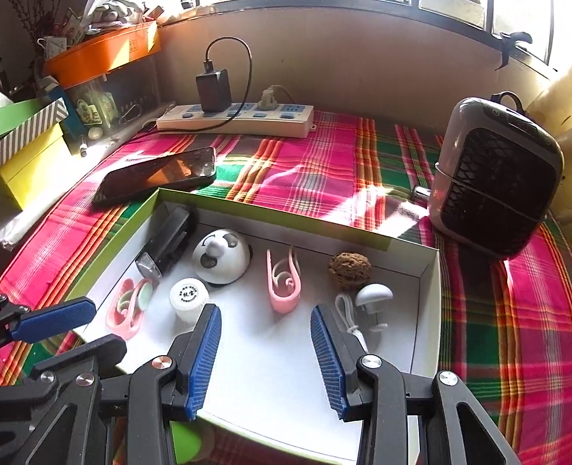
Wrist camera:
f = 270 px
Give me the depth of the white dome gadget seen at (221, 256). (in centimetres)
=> roughly 18.6 centimetres
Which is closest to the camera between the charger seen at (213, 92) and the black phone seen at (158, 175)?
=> the black phone
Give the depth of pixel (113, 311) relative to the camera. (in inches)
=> roughly 6.1 inches
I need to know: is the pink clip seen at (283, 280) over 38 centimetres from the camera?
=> no
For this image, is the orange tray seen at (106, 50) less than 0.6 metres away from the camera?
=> yes
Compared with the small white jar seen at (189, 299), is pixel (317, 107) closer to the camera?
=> no
